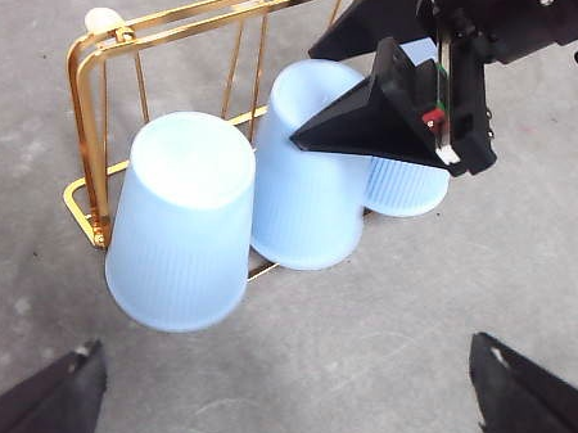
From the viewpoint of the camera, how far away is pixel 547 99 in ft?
1.91

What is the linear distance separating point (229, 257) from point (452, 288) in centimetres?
21.4

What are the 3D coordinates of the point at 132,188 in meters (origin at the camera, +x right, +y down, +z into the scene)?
(-0.070, -0.013, 0.261)

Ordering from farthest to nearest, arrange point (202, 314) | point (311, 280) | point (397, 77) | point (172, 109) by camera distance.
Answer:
point (172, 109), point (311, 280), point (202, 314), point (397, 77)

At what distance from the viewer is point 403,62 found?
271mm

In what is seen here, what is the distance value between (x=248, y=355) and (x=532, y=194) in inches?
11.44

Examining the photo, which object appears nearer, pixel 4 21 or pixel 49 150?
pixel 49 150

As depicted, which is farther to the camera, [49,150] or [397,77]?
[49,150]

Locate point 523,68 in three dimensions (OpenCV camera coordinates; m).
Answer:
(0.241, -0.152, 0.602)

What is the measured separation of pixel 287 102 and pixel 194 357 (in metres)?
0.17

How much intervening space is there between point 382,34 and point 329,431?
9.52 inches

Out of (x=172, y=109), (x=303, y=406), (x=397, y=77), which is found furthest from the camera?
(x=172, y=109)

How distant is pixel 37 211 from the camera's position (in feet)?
1.33

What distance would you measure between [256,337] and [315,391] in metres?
0.05

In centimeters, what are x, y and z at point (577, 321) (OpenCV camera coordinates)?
(21.8, 8.0, 44.3)

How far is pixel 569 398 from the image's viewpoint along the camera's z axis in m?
0.09

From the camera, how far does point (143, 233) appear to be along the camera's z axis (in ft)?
0.89

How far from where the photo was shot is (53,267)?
385 mm

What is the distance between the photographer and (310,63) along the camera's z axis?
1.070 feet

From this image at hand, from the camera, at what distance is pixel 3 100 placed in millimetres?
452

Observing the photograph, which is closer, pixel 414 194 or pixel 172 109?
pixel 414 194

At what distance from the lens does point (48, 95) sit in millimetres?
463

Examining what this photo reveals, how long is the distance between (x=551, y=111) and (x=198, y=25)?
42.6cm
